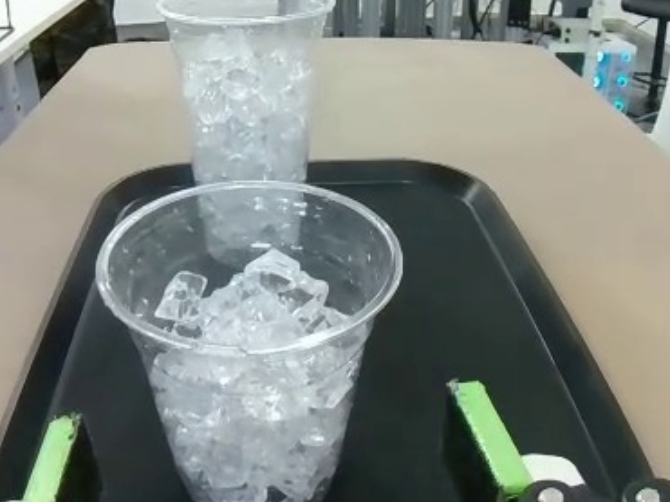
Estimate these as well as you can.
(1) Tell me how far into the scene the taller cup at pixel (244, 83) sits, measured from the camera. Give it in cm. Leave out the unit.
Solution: 30.6
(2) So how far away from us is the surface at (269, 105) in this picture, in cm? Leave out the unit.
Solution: 31.6
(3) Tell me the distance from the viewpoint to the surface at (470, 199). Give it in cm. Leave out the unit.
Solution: 44.3
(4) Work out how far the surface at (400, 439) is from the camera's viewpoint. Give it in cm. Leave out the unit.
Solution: 27.4
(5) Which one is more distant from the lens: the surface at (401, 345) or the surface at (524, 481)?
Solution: surface at (401, 345)
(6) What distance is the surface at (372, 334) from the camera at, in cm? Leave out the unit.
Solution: 33.1
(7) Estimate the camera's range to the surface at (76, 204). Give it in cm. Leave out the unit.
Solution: 42.6
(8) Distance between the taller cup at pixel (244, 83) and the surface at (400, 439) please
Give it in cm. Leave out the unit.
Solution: 18.0
